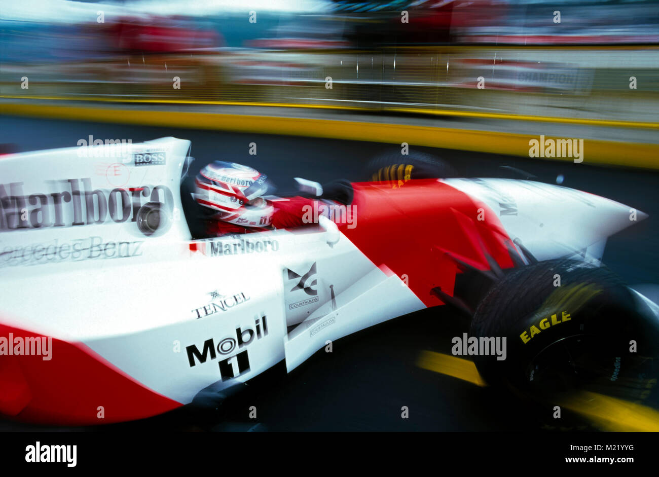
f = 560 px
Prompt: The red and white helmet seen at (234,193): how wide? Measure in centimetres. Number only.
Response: 22.0

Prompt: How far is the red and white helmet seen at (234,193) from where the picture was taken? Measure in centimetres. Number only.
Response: 202.7

